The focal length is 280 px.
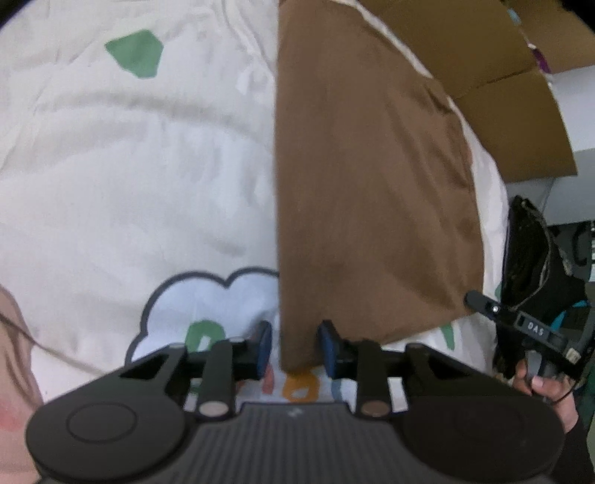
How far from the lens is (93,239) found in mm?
117

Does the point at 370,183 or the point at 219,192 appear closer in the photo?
the point at 219,192

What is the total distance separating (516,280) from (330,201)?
40.1 cm

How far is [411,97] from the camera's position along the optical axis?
258 millimetres

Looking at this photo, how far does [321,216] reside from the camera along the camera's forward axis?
188 mm

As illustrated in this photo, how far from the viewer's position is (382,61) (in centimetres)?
23.4

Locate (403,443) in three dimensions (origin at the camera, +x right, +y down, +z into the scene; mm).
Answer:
(23, 38, 44)

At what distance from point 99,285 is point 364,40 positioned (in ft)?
1.100

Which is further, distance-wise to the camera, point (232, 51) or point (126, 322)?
point (232, 51)

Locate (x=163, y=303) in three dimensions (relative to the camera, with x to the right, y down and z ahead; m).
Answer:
(-0.074, 0.024, 0.137)

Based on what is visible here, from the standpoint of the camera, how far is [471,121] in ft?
1.210

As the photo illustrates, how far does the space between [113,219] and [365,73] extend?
26.0 centimetres

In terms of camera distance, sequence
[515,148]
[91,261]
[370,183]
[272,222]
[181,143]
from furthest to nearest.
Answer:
[515,148]
[370,183]
[272,222]
[181,143]
[91,261]

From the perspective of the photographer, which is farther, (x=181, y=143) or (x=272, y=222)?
(x=272, y=222)

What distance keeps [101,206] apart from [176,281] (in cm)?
6.2

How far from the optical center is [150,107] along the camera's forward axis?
0.135 meters

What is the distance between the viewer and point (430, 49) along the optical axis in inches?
11.97

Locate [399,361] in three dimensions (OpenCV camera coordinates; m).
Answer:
(0.035, 0.034, 0.083)

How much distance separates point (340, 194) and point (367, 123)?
3.29 inches

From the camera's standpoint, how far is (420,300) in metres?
0.241

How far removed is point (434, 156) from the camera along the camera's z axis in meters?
0.266

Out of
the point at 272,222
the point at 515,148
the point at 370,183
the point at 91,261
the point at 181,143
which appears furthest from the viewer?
the point at 515,148

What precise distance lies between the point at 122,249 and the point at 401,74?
0.331m
